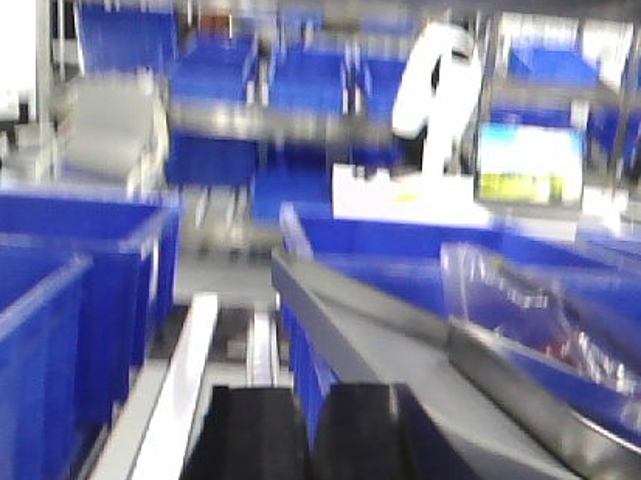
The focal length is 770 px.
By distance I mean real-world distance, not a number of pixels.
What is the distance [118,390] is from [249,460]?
2.152 feet

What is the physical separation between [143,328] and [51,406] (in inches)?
8.25

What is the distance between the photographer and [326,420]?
4.20 inches

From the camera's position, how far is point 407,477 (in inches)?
3.77

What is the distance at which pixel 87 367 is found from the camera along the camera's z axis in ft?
2.230

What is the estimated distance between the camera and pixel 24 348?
48.0 centimetres

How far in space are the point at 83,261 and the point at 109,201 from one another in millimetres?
335

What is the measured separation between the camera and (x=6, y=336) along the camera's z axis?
1.423ft

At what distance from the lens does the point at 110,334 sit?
0.690 metres

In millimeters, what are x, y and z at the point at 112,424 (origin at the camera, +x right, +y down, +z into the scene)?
(-192, 171, 710)

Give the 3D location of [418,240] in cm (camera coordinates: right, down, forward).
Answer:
(12.8, 0.0, 100.7)

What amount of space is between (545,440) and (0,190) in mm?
787

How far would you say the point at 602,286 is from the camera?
2.607 ft

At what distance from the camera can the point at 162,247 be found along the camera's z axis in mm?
840

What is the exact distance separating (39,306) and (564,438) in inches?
13.12

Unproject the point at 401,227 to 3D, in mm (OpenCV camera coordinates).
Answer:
(105, -16, 1000)

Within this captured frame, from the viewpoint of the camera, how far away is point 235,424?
106mm
